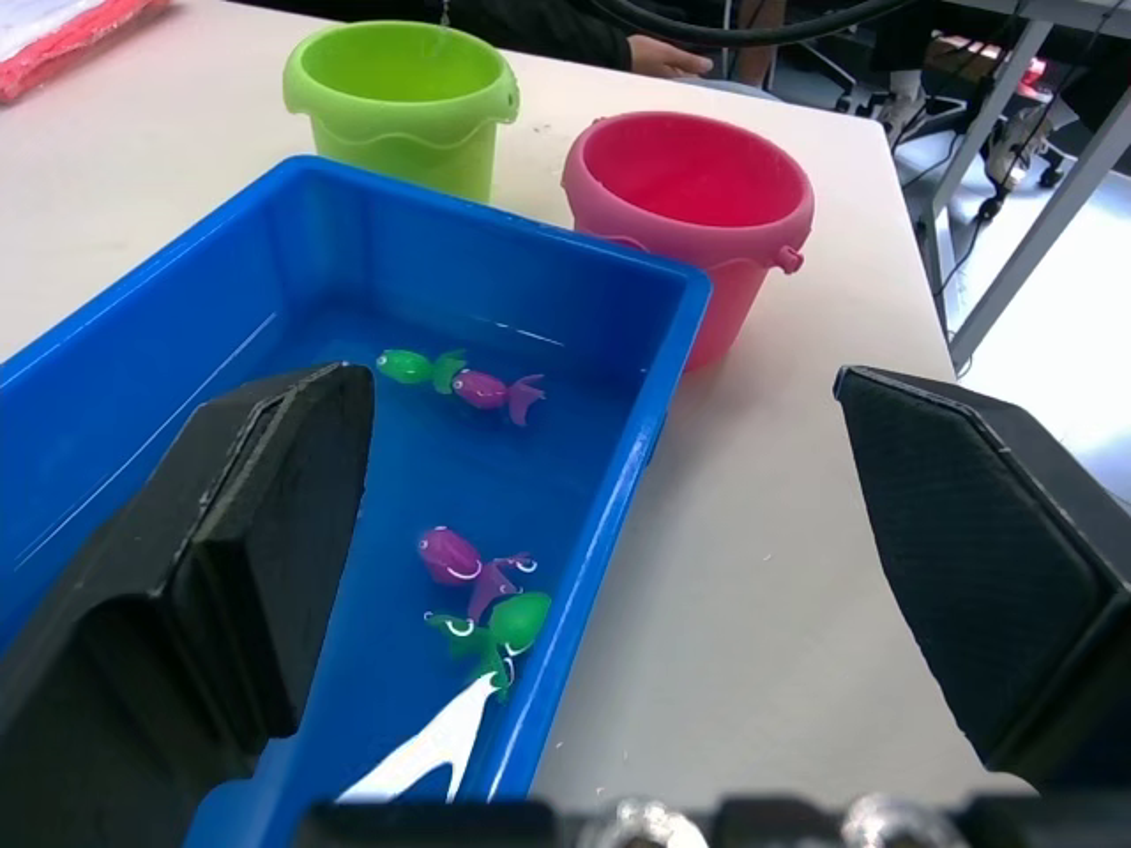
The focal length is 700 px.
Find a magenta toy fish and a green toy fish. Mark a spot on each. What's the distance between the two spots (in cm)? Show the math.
Magenta toy fish: pixel (453, 564), depth ≈ 24.8 cm
Green toy fish: pixel (513, 628), depth ≈ 23.4 cm
Gap in the image plane ≈ 2.9 cm
Depth gap = 24.8 - 23.4 = 1.4 cm
Straight-line distance = sqrt(gap in the image plane^2 + depth gap^2) = sqrt(2.9^2 + 1.4^2) = 3.2 cm
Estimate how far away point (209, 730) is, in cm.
6.3
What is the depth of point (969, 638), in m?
0.071
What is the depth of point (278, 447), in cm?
6.5
